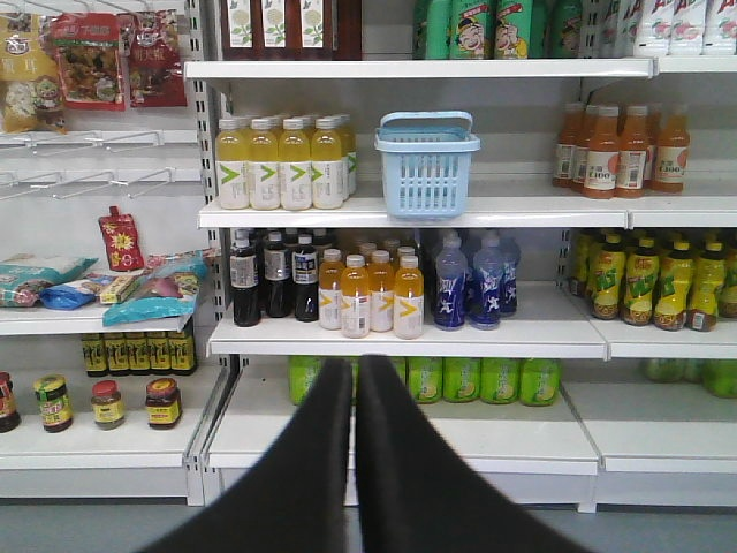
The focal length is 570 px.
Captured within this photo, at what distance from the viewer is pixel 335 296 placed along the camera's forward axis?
1276 mm

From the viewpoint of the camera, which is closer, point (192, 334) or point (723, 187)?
point (723, 187)

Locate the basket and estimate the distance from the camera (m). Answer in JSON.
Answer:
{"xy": [426, 161], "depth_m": 1.068}

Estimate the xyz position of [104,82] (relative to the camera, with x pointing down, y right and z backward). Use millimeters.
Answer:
(-407, -594, -1370)

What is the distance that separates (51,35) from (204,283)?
676mm

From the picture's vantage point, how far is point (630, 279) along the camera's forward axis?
1.31 metres

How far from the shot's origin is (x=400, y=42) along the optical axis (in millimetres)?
1379

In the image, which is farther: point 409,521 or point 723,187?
point 723,187

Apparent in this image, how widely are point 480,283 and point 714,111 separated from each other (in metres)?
0.74

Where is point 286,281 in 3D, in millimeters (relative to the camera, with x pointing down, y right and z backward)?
(70, -161, -1361)

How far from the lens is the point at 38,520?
130.0 cm

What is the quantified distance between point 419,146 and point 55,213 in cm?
103.5

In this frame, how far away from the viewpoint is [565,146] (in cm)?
135.0

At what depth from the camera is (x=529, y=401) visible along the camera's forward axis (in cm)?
146.0

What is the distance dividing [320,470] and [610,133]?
4.300ft

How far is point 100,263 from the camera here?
1.57 m

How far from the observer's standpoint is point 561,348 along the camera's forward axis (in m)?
1.25

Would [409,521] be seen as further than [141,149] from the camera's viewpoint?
No
